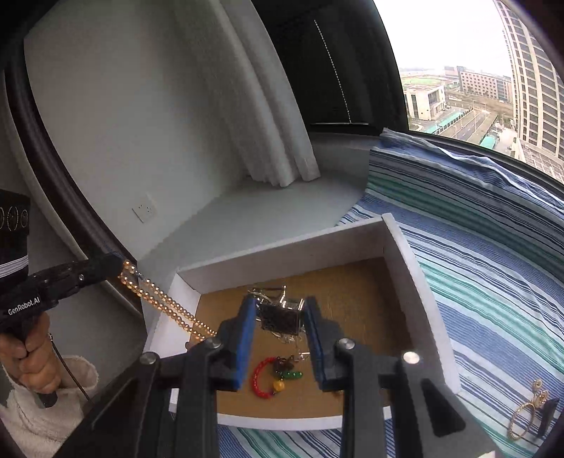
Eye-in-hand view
Camera distance of the point at (365, 358)? Report lengths in mm. Reply in plain English.
The estimated depth of the point at (365, 358) from the camera is 63 millimeters.

Is the point at (111, 146) nearer to the camera than the point at (387, 321), or the other way round? Reply in plain English.
Of the point at (387, 321) and the point at (111, 146), the lower depth value goes to the point at (387, 321).

Can you tell how far the point at (345, 286) is from the camera? Report lengths in mm. Reply in plain English.
The point at (345, 286) sits 394 millimeters from the camera.

